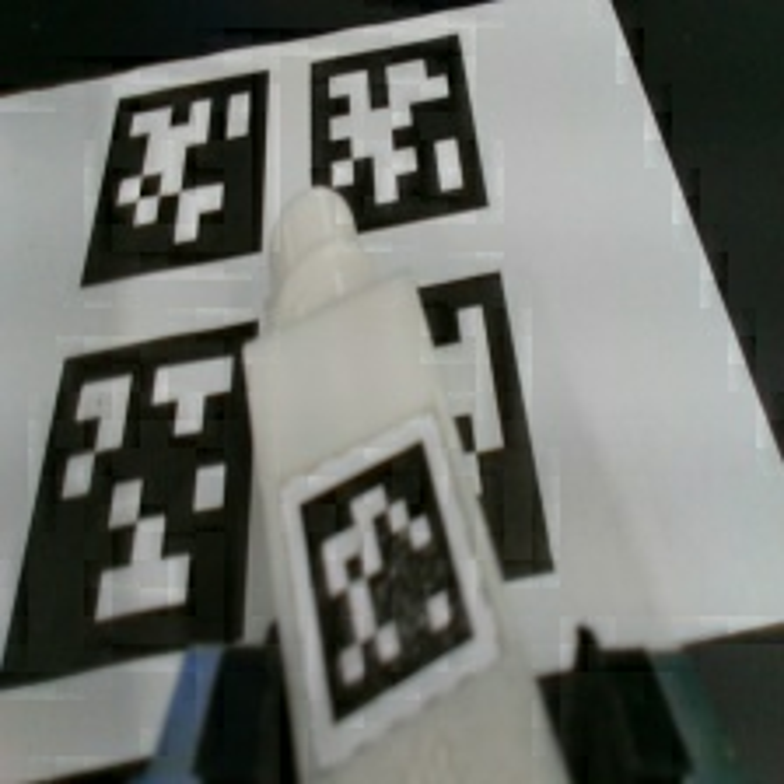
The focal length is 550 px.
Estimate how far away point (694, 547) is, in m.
0.11
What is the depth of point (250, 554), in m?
0.11
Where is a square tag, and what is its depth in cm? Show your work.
Location: (183, 176)
Edges: (103, 180), (264, 180)
Apparent span = 264 - 103 = 161 px
True span ≈ 4.8 cm
Distance = focal length × true span / apparent span = 550 × 4.8 / 161 = 16.4 cm
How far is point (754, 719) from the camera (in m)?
0.10
